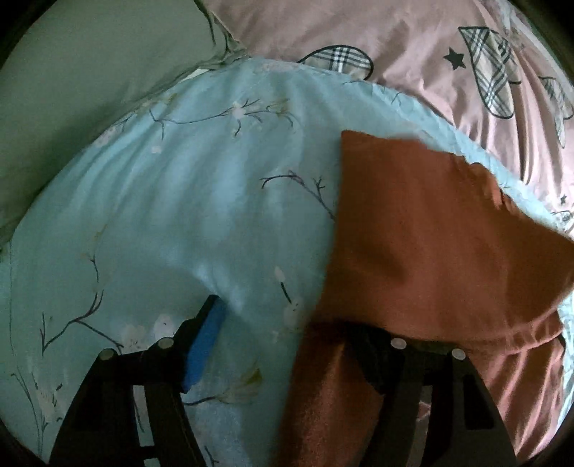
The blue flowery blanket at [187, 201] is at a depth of 15.3 cm.
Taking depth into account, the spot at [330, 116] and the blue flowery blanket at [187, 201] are 19.6 cm apart.
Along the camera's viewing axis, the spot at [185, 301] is 11.5 cm out.
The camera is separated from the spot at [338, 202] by 16.5 cm.
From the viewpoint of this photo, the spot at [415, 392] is 4.8 cm away.
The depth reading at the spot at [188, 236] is 13.8 cm.
